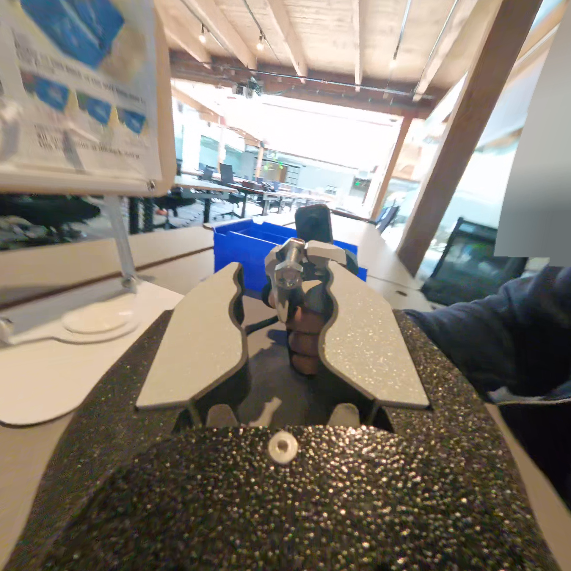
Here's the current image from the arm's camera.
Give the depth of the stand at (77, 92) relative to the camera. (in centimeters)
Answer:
23.6cm
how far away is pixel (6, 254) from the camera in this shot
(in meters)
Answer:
0.382m
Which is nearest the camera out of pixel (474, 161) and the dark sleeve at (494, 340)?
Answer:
the dark sleeve at (494, 340)
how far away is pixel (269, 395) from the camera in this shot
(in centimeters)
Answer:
24.5cm
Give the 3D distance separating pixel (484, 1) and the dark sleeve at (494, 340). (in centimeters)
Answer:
470.1cm
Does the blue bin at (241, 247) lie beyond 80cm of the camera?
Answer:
no
